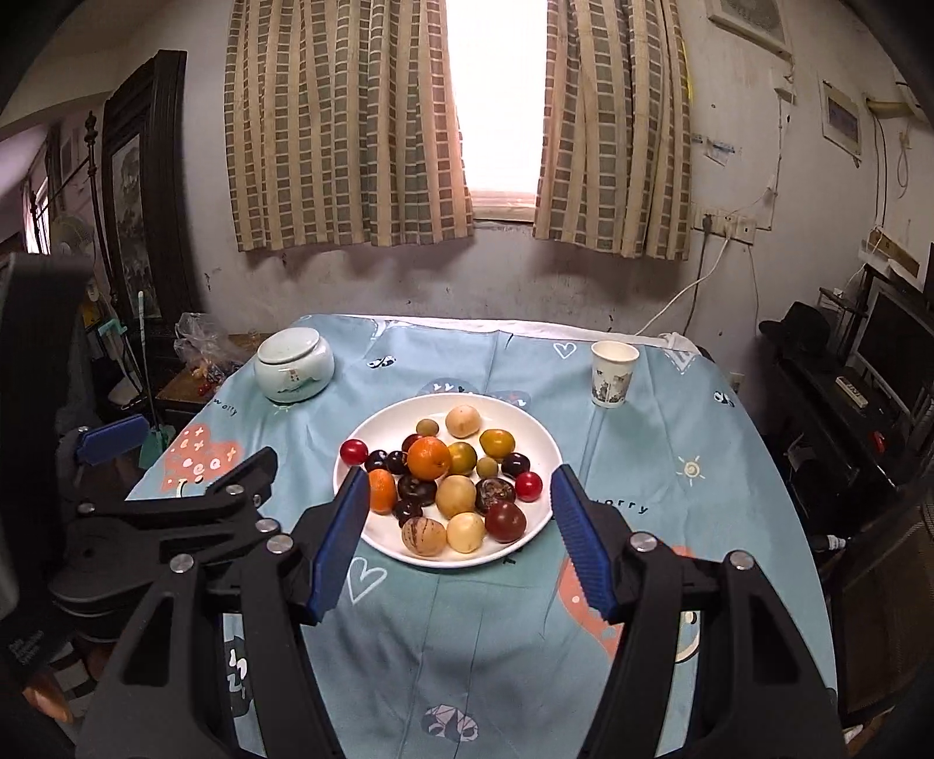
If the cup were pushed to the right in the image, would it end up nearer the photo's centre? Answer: no
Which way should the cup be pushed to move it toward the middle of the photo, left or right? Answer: left
